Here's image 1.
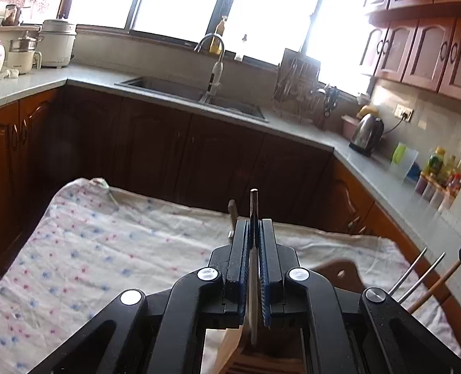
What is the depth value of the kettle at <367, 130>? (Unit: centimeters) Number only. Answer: 119.4
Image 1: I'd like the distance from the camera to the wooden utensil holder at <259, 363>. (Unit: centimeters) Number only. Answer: 16.9
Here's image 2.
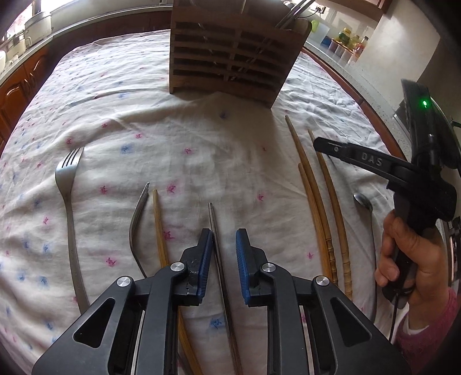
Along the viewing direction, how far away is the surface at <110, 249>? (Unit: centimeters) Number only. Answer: 10.5
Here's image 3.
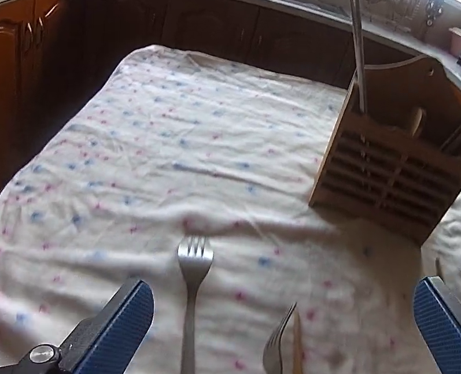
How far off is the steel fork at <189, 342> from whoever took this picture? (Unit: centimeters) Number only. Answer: 23.0
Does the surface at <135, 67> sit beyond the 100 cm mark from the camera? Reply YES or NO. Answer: NO
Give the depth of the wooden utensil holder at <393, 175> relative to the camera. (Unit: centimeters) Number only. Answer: 32.3
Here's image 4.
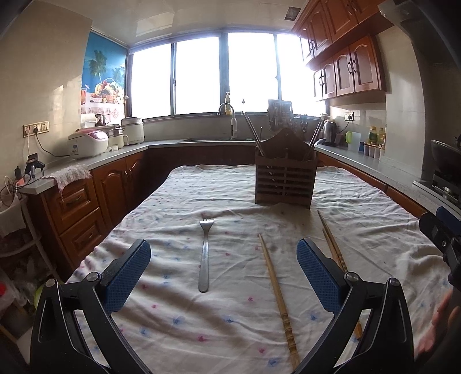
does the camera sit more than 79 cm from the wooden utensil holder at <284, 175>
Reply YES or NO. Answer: NO
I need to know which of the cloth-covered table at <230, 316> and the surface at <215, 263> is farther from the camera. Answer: surface at <215, 263>
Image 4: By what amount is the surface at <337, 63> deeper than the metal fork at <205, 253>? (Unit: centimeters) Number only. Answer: 72.9
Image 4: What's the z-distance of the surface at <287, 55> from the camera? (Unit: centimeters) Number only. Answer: 165.9
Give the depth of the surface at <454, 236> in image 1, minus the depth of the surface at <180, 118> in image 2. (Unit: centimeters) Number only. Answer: 42.7
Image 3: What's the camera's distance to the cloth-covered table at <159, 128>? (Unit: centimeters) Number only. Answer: 43.0
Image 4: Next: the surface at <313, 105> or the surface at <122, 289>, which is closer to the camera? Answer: surface at <122, 289>
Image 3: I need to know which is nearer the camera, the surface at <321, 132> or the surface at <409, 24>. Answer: surface at <321, 132>
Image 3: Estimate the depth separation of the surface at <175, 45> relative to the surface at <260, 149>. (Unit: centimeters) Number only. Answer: 87.5
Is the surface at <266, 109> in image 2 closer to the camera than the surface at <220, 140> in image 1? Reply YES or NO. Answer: YES
